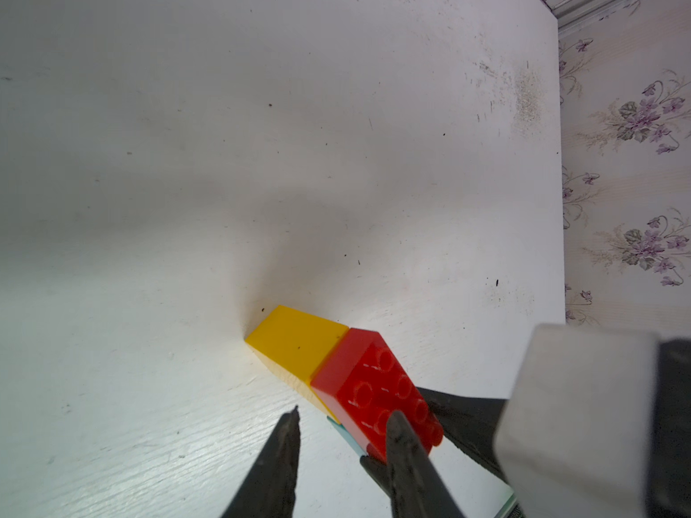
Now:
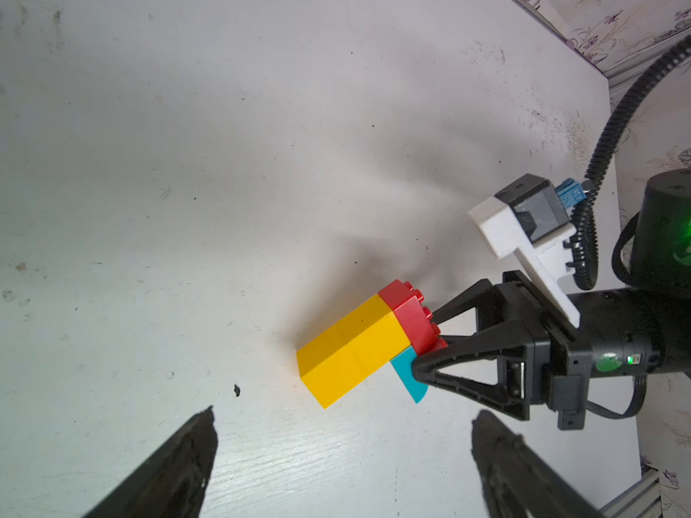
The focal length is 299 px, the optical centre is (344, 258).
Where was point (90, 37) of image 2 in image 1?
out of view
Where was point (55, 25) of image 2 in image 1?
out of view
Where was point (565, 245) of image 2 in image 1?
moved
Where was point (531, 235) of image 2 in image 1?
moved
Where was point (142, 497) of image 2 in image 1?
on the gripper
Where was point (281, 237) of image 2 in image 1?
[131, 303]
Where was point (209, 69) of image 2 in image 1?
out of view
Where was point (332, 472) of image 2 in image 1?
out of view
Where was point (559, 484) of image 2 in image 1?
on the gripper
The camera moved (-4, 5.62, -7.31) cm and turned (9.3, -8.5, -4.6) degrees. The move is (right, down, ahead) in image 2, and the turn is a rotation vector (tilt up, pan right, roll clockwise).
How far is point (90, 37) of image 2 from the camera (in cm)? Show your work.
In image 1: out of view, so can't triangulate
Depth by eye ≈ 18.9 cm
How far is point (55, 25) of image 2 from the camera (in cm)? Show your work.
In image 1: out of view, so can't triangulate
Depth by eye ≈ 18.1 cm
